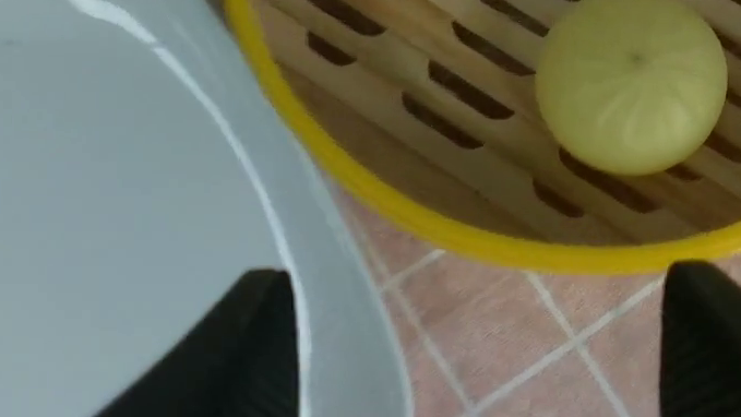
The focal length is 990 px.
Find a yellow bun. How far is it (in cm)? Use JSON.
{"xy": [631, 80], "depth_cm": 26.6}
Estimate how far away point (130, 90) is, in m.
0.33
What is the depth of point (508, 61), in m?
0.31
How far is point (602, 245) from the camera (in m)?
0.29
